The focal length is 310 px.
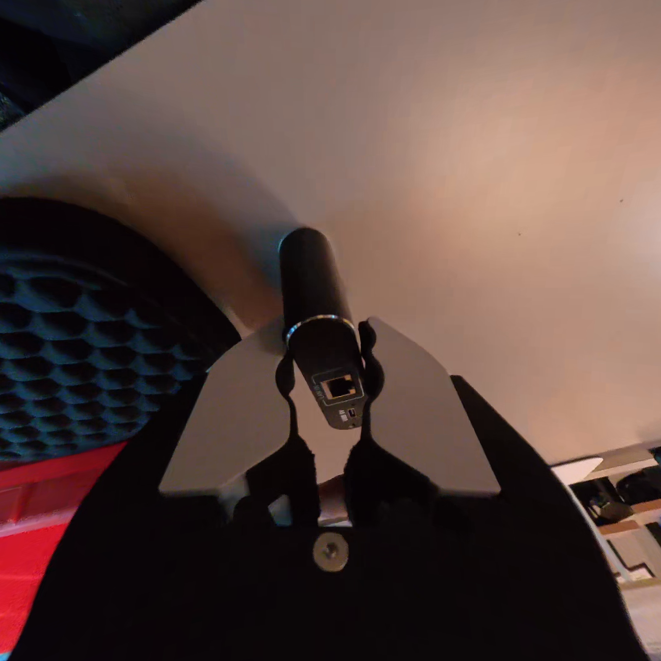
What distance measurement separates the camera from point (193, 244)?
0.121 meters

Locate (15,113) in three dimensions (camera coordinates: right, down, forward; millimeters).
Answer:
(-92, -63, 92)

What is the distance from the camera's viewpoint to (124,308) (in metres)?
0.115

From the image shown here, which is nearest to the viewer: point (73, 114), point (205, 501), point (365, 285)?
point (205, 501)

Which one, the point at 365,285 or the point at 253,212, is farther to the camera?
the point at 365,285

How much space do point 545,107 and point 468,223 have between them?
41mm

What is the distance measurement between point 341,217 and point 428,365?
0.066 metres

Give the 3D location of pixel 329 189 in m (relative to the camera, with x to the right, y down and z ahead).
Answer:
(0.000, -0.051, 0.113)

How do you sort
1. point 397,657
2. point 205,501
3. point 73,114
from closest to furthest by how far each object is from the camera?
1. point 397,657
2. point 205,501
3. point 73,114

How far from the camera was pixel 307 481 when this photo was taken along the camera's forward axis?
305mm

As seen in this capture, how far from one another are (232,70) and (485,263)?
0.411ft

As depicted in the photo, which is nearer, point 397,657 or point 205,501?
point 397,657

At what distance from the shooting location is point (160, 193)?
0.106 metres

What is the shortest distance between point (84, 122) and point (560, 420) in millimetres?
414

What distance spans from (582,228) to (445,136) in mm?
86

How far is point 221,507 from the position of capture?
0.202 feet

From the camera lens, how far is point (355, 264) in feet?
0.456

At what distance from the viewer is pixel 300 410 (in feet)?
0.748

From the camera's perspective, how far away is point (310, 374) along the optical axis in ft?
0.350

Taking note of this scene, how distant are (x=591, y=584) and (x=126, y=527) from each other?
8.0cm

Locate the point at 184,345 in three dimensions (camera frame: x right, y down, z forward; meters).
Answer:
(-0.064, 0.007, 0.134)

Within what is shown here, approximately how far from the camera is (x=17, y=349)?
0.119m

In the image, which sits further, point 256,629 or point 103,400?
point 103,400
